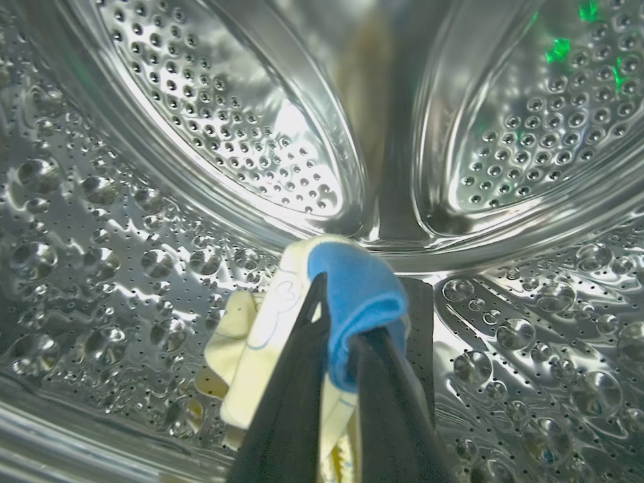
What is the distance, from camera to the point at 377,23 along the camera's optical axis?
20.5cm

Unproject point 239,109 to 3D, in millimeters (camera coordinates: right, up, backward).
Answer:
(-67, 109, -270)

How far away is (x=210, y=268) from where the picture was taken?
302 millimetres

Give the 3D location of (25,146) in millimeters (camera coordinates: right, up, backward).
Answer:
(-198, 64, -220)

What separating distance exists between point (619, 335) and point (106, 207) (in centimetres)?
36.9

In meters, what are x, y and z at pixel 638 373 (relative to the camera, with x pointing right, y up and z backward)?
(0.180, -0.076, -0.172)

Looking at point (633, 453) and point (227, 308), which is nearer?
point (633, 453)

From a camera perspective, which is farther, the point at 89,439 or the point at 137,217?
the point at 137,217

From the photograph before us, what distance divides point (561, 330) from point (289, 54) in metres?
0.27

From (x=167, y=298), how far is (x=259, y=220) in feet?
0.39

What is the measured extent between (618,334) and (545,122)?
0.526 ft

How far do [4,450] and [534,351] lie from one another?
0.29m

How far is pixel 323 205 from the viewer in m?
0.33

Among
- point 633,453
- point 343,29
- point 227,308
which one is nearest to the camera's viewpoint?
point 633,453

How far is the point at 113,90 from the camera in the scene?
0.883 ft

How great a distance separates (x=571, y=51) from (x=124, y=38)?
12.89 inches

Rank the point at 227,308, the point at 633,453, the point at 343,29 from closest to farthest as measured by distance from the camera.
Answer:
the point at 633,453 → the point at 343,29 → the point at 227,308

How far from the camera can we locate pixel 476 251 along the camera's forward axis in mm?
313

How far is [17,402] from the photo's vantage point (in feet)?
0.52

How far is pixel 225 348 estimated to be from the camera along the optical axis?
0.791ft

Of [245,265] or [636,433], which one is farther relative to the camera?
[245,265]

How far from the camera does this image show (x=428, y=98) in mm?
241

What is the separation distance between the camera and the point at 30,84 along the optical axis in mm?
223
